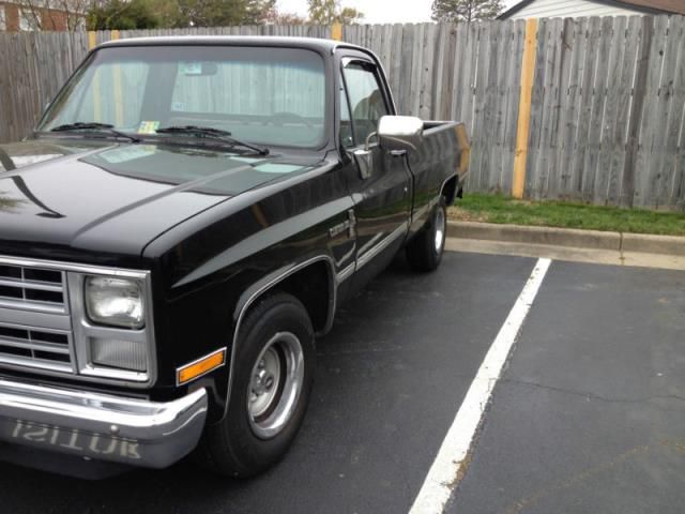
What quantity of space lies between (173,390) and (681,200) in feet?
25.3

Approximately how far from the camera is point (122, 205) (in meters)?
2.39

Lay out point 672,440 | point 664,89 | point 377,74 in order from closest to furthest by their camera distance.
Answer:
point 672,440
point 377,74
point 664,89

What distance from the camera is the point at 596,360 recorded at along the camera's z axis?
4.27 m

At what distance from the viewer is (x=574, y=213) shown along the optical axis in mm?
7875

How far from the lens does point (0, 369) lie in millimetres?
2312

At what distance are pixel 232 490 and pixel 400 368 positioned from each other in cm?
159

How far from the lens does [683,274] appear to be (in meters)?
6.27

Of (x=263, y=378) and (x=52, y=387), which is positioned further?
(x=263, y=378)

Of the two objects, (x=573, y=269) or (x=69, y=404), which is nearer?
(x=69, y=404)

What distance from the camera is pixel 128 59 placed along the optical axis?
4004mm

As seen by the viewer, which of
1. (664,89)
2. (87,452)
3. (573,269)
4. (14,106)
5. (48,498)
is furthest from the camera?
(14,106)

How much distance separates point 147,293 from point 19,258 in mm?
479

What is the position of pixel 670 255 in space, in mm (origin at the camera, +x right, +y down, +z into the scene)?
(3542, -17, 6898)

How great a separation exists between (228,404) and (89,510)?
809 millimetres

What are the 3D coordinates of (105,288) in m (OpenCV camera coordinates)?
(-0.79, 0.11, 2.13)

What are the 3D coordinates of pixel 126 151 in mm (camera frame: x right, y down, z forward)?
(-1125, -550, 3332)

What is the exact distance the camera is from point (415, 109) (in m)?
8.94

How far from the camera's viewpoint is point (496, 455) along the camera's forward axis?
314 cm

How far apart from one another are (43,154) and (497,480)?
2.72m

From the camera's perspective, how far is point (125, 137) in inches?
143

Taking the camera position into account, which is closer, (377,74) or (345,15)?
(377,74)

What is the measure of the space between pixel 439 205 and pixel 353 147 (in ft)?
7.40
